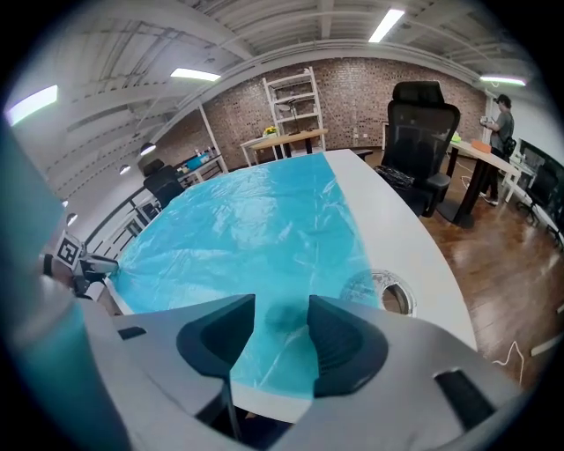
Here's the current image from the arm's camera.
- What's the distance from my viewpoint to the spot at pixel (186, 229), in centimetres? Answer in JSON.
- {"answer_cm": 26.7}
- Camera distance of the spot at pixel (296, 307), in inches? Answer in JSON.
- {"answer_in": 4.1}
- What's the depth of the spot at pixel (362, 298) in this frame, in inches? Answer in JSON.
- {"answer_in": 3.6}
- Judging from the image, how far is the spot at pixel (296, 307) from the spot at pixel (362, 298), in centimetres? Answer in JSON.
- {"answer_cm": 5.6}
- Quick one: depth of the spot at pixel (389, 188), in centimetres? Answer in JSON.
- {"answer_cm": 19.2}
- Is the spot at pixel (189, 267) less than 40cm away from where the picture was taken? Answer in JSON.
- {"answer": true}
